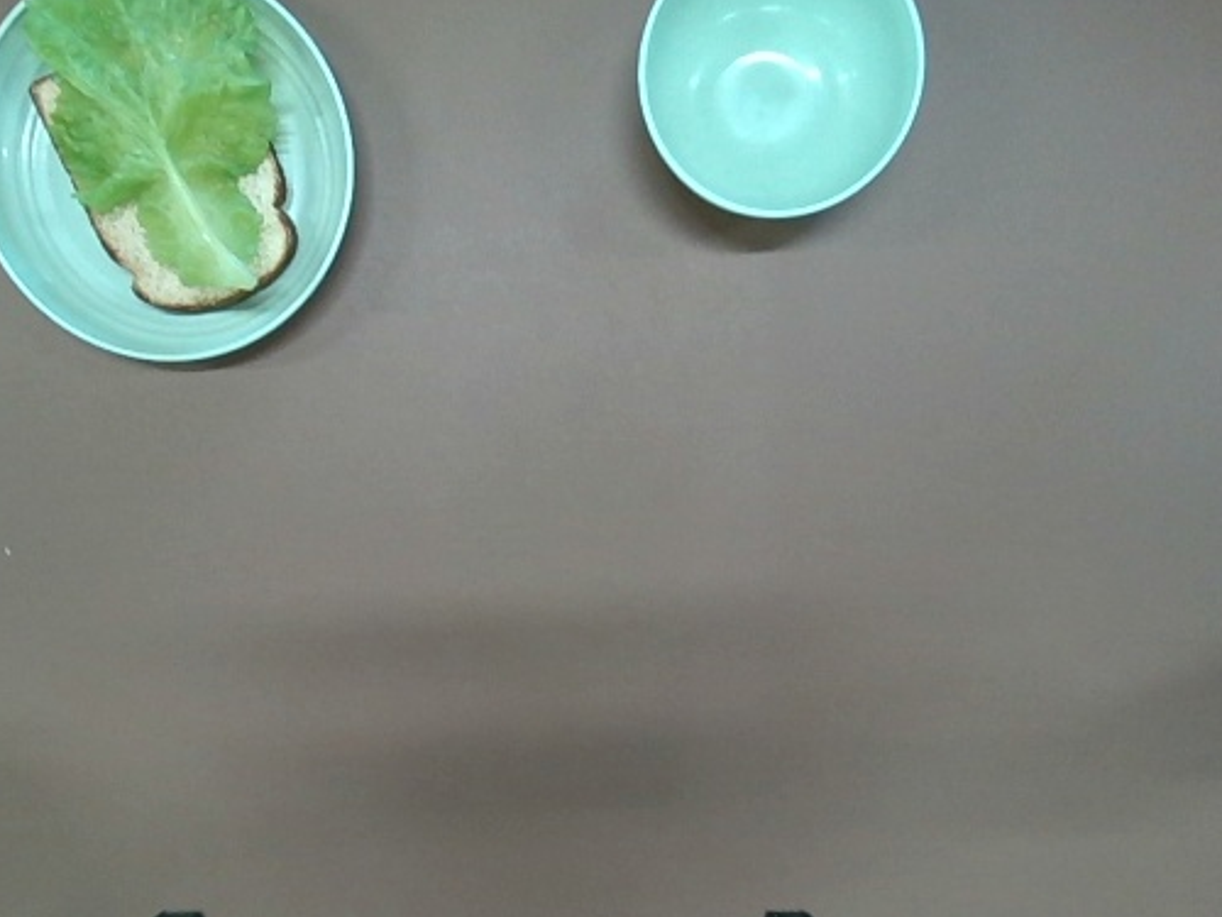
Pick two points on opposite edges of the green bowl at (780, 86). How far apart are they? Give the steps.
Actual size ≈ 13.3 cm
Edges: (641, 97), (920, 97)
Apparent size = 920 - 641 = 279 px
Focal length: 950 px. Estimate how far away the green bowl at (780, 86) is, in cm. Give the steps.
Distance = focal length * actual size / apparent size = 950 * 13.3 / 279 = 45.3 cm
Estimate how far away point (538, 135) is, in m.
0.503
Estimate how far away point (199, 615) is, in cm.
54.9
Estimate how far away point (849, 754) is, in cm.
55.9
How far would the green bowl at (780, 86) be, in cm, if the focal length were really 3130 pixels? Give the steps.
Distance = focal length * actual size / apparent size = 3130 * 13.3 / 279 = 149.2 cm
